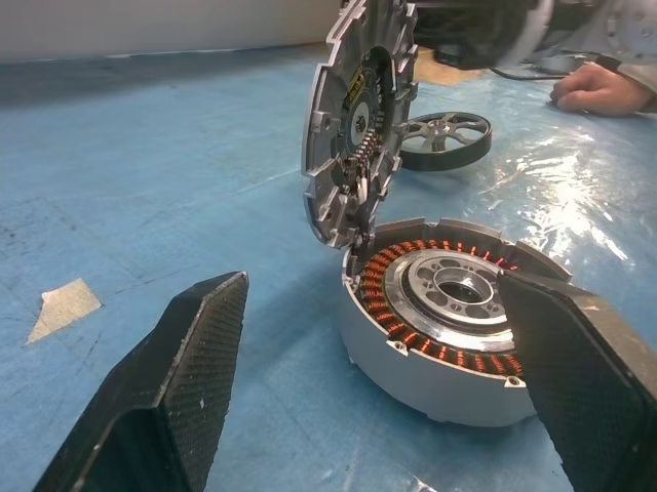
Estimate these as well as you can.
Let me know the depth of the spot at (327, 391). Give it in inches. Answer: Somewhere near 5.8 inches.
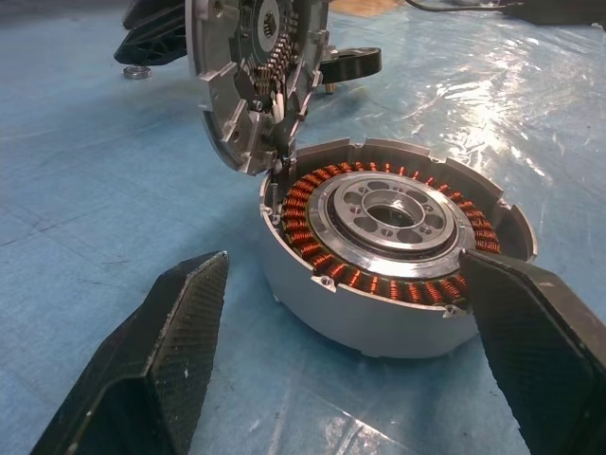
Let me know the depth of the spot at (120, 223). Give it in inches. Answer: Somewhere near 6.3 inches.
